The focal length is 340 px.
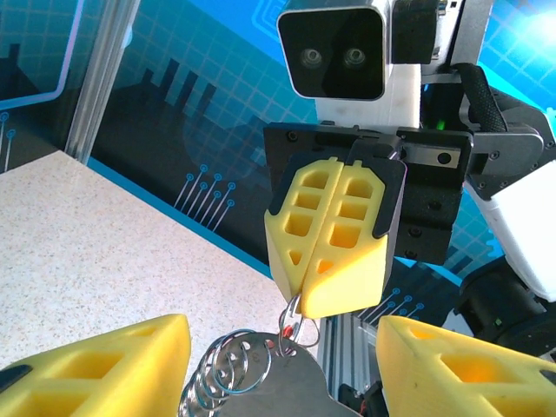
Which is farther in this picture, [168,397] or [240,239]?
[240,239]

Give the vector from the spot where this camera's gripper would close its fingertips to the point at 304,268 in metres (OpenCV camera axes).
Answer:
(0.008, -0.012, 0.029)

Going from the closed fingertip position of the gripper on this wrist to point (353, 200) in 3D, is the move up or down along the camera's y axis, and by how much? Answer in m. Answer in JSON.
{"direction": "up", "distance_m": 0.037}

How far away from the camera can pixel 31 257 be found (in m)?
0.53

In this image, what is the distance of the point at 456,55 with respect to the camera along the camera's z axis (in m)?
0.21

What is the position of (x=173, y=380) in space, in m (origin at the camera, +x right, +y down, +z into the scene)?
(-0.025, 0.042, 0.081)

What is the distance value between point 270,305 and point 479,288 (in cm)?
43.2

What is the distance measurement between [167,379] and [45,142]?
77.1 centimetres

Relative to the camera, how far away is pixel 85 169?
74.0 cm

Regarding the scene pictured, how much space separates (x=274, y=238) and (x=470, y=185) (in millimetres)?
196

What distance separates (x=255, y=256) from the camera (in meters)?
0.84

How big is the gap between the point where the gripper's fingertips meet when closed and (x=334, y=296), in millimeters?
35

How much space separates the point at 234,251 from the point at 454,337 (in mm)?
759

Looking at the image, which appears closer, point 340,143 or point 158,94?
point 340,143

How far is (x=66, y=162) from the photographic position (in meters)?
0.72

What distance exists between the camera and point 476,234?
71.2 centimetres

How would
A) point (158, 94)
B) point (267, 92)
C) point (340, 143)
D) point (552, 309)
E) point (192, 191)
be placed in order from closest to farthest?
point (340, 143) < point (552, 309) < point (267, 92) < point (158, 94) < point (192, 191)

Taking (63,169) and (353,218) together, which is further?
(63,169)

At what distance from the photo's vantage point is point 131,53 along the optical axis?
669 mm

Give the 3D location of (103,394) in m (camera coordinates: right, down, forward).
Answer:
(-0.029, 0.031, 0.056)

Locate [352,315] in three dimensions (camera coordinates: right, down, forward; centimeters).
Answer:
(19.0, 27.5, 86.2)

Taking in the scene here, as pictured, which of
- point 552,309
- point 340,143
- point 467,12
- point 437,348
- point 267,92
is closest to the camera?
point 437,348

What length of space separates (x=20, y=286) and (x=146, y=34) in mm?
492

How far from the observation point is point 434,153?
15.9 cm

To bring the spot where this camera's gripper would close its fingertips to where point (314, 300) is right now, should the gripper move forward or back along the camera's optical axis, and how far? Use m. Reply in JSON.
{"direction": "forward", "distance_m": 0.025}

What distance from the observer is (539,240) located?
0.30 m

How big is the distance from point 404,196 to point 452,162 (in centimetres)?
2.7
